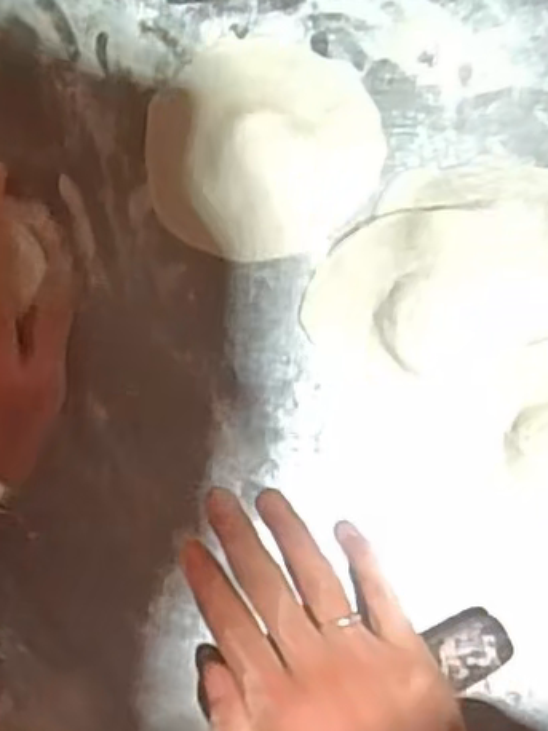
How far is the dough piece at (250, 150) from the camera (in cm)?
42.4
